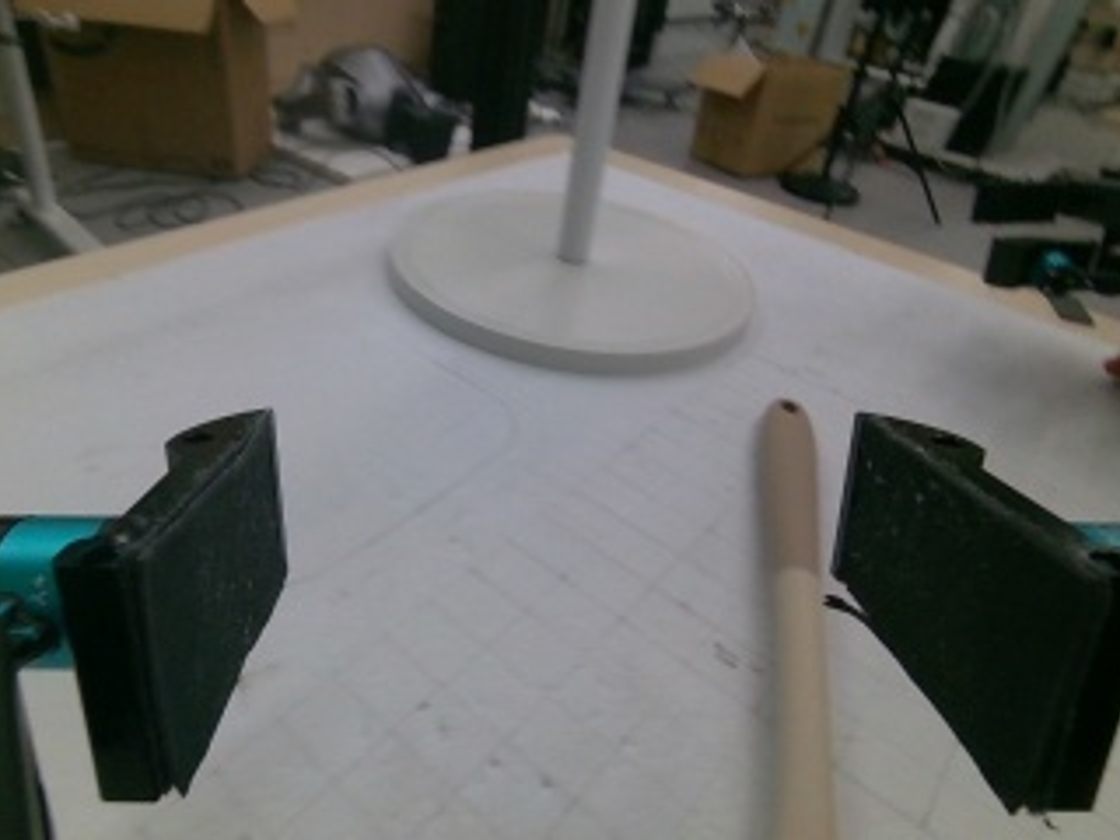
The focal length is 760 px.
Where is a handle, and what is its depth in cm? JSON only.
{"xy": [799, 596], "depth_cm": 24.2}
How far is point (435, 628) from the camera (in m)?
0.231
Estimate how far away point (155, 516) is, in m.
0.071
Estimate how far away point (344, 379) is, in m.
0.333
